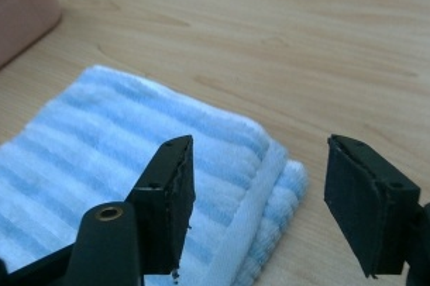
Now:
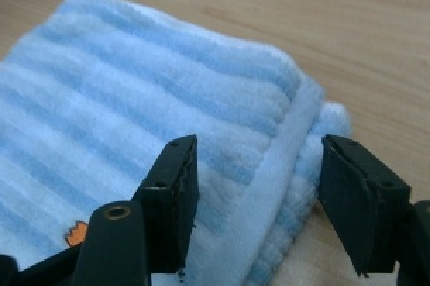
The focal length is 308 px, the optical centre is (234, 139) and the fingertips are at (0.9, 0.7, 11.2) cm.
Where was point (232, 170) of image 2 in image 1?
[216, 214]
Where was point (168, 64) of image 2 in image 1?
[167, 128]
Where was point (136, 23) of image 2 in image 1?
[142, 94]
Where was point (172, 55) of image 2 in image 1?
[171, 121]
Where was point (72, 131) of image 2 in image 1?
[92, 182]
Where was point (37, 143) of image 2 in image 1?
[64, 191]
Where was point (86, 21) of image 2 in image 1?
[103, 92]
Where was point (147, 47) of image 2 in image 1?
[151, 114]
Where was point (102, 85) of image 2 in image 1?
[115, 144]
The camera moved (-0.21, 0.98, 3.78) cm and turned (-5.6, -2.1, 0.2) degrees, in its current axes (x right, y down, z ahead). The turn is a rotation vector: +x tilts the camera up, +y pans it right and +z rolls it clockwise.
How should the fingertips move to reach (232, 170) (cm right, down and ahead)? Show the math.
In image 1: (216, 214)
Lens distortion: small
With the camera's turn undone = (216, 214) rotated by (5.6, 2.1, -0.2) degrees = (228, 183)
Shift in y = 183 - 170 = 13 px
Pixels from centre = 183 - 139 = 44 px
Depth = (focal length × move down - pixels from centre × move ahead) / shift = (308 × 0.98 - 44 × 3.78) / 13 = (301.84 - 166.32) / 13 = 135.52 / 13 = 10.4 cm
Right of the camera = (x - centre x) × depth / focal length = (232 - 234) × 10.4 / 308 = -0.1 cm
Down from the camera = (y - centre y) × depth / focal length = (170 - 139) × 10.4 / 308 = 1.0 cm
Offset = (right, down, depth) - fingertips = (-0.1, 1.0, 10.4) - (0.9, 0.7, 11.2) = (-1.0, 0.3, -0.8) cm
Would closing now pinch that exact spot? yes
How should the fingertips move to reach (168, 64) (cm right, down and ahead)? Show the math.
In image 1: (167, 128)
Lens distortion: small
With the camera's turn undone = (167, 128) rotated by (5.6, 2.1, -0.2) degrees = (178, 98)
Shift in y = 98 - 64 = 34 px
Pixels from centre = 98 - 139 = -41 px
Depth = (focal length × move down - pixels from centre × move ahead) / shift = (308 × 0.98 - (-41) × 3.78) / 34 = (301.84 - (-154.98)) / 34 = 456.82 / 34 = 13.4 cm
Right of the camera = (x - centre x) × depth / focal length = (168 - 234) × 13.4 / 308 = -2.9 cm
Down from the camera = (y - centre y) × depth / focal length = (64 - 139) × 13.4 / 308 = -3.3 cm
Offset = (right, down, depth) - fingertips = (-2.9, -3.3, 13.4) - (0.9, 0.7, 11.2) = (-3.8, -4.0, 2.2) cm
Would closing now pinch that exact spot? no
